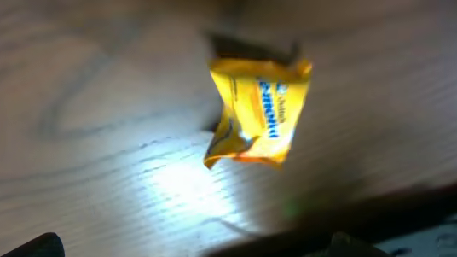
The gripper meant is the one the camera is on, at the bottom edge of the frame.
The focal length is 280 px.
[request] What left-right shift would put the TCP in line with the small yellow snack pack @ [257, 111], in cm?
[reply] right: 4 centimeters
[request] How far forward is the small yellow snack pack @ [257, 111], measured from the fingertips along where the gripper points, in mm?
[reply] 82 millimeters
